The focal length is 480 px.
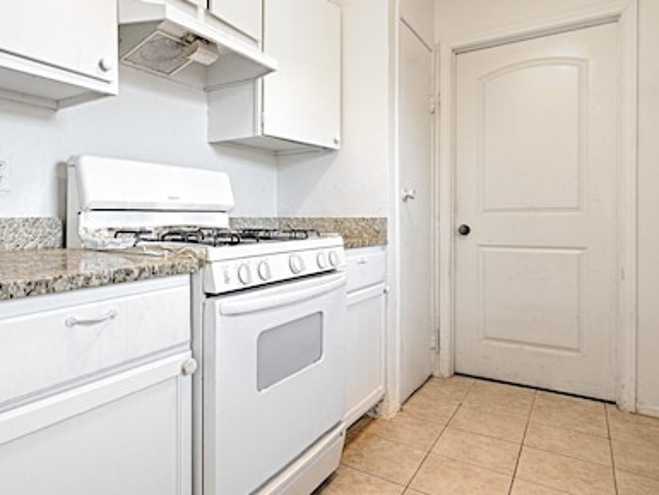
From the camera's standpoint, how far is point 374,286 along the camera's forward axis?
2.29m

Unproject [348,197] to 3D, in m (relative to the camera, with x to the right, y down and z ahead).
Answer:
(0.08, -0.26, 2.49)

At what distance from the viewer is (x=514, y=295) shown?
303 cm

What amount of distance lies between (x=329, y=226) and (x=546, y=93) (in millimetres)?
1450

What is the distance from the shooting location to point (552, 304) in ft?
9.70

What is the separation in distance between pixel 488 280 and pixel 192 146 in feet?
6.41

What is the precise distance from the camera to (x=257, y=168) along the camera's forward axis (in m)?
2.49

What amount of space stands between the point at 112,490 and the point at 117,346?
0.30 m

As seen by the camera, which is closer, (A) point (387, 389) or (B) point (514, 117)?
(A) point (387, 389)

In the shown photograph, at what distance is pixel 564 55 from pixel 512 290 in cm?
132

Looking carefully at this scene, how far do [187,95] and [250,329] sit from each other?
1.20m

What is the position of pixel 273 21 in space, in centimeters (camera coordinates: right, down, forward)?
(-25, -96, 199)

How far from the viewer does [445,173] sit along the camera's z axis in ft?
10.1

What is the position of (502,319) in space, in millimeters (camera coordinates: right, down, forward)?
(973, 412, 3061)

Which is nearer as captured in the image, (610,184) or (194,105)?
(194,105)

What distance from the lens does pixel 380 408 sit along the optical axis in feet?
8.09

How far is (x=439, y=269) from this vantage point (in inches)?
123

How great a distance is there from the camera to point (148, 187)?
1636 mm

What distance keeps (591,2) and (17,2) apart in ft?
9.10

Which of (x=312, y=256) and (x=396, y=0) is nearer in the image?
(x=312, y=256)

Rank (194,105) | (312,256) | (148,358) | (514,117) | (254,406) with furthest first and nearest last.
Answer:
1. (514,117)
2. (194,105)
3. (312,256)
4. (254,406)
5. (148,358)

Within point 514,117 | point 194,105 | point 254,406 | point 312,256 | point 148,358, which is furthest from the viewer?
point 514,117

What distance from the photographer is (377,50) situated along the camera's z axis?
2406 mm
